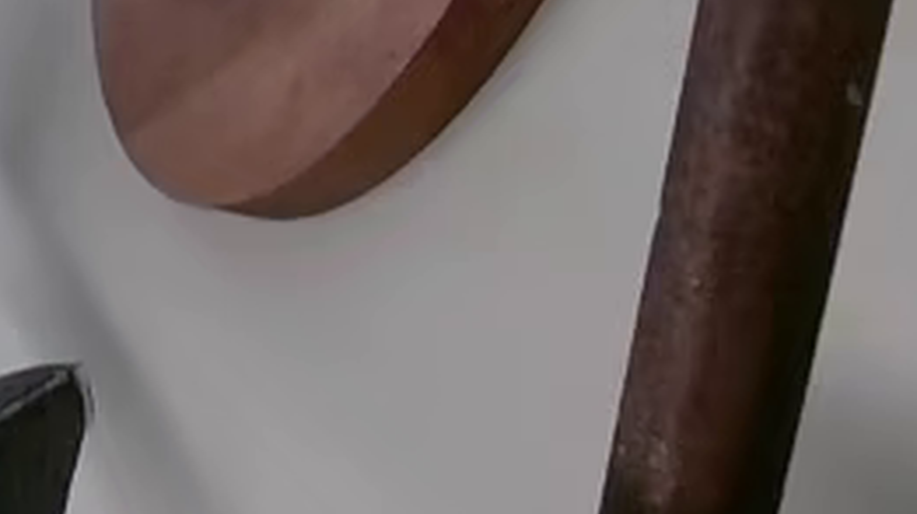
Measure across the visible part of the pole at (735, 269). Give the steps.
Real span ≈ 1.0 cm
Endpoints: (651, 251), (829, 290)
Apparent span = sqrt((829 - 651)^2 + (290 - 251)^2) = 182 px
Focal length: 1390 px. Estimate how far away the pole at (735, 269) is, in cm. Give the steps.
Depth = focal length * real span / apparent span = 1390 * 1.0 / 182 = 7.6 cm
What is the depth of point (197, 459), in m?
0.199
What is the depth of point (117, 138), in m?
0.222
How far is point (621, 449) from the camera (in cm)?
8.3
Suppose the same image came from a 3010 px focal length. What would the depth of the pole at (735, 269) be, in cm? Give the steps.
Depth = focal length * real span / apparent span = 3010 * 1.0 / 182 = 16.5 cm
